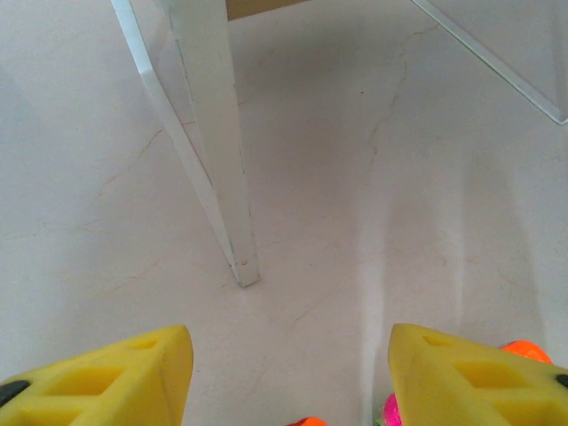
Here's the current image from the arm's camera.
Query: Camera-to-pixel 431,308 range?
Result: 0.198 m
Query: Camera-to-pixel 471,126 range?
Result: 0.273 m
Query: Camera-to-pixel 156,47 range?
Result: 0.304 m
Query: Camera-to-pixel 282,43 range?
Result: 0.316 m
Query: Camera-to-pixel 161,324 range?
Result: 0.187 m
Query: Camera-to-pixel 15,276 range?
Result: 0.196 m
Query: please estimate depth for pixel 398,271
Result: 0.209 m
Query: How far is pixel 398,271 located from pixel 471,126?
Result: 0.145 m
